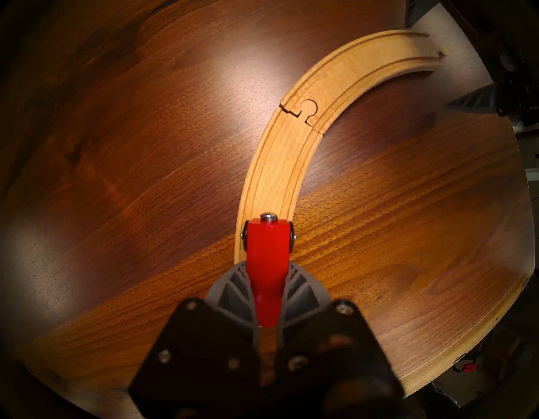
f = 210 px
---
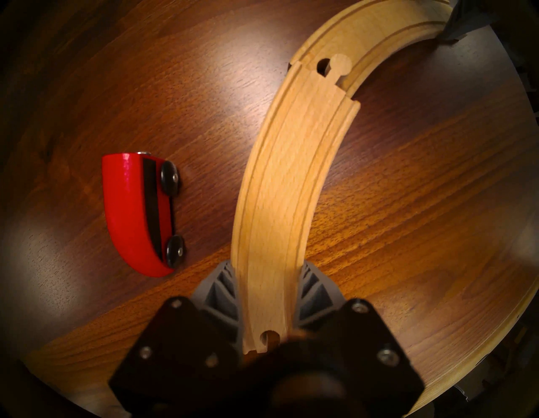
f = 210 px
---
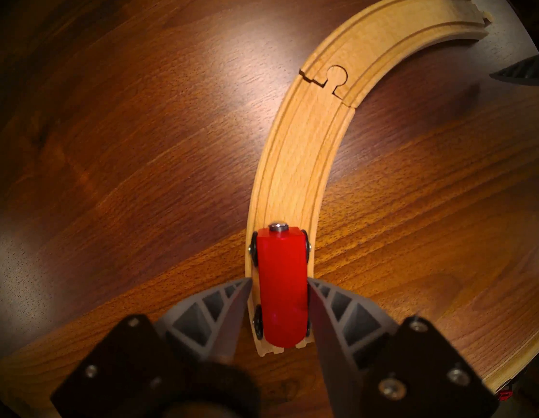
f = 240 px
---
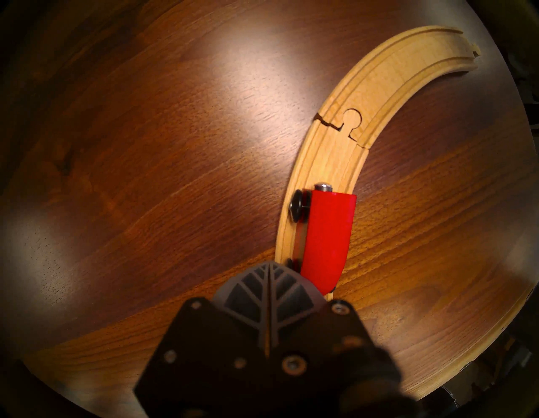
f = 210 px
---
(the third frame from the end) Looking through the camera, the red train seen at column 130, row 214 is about 0.088 m away.
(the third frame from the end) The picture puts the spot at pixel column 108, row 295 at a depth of 0.129 m.
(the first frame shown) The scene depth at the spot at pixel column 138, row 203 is 0.156 m.
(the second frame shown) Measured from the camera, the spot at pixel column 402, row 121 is 0.120 m away.
